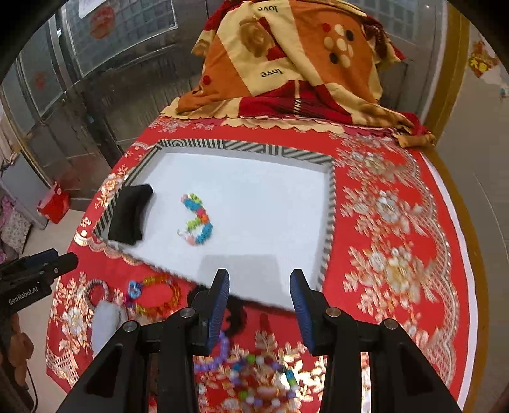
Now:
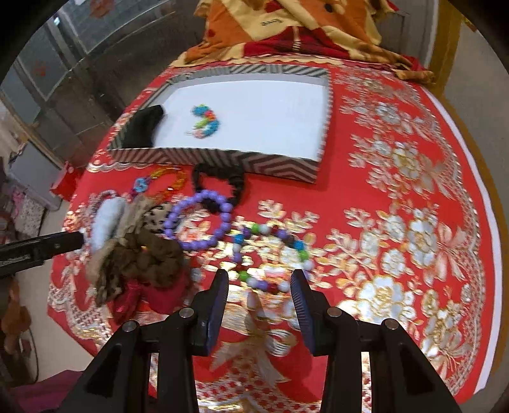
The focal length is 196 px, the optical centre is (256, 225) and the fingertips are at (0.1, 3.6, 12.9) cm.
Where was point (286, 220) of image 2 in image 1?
[279, 352]
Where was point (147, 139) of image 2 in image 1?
[136, 232]
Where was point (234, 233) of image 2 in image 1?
[232, 359]
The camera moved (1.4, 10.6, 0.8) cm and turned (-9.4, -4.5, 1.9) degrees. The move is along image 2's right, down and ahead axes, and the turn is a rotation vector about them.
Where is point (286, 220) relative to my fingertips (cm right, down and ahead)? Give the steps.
In image 1: (279, 352)
Lens distortion: too large to triangulate
Depth: about 18.3 cm
Right of the camera = (x - centre x) * depth / focal length = (286 - 256) * 18.3 / 196 = 2.8 cm
Down from the camera = (y - centre y) * depth / focal length = (220 - 225) * 18.3 / 196 = -0.5 cm
Offset = (right, down, depth) - fingertips = (2.8, -0.5, 18.3) - (0.1, 3.6, 12.9) = (2.7, -4.1, 5.4) cm
If I closed now, would that point be between the fingertips? no
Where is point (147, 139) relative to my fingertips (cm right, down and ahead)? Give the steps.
In image 1: (136, 232)
Lens distortion: too large to triangulate
Depth: about 24.4 cm
Right of the camera: about -16.6 cm
Down from the camera: about -13.1 cm
Offset = (right, down, depth) - fingertips = (-16.6, -13.1, 24.4) - (0.1, 3.6, 12.9) = (-16.7, -16.7, 11.5) cm
If I closed now, would that point be between the fingertips? no
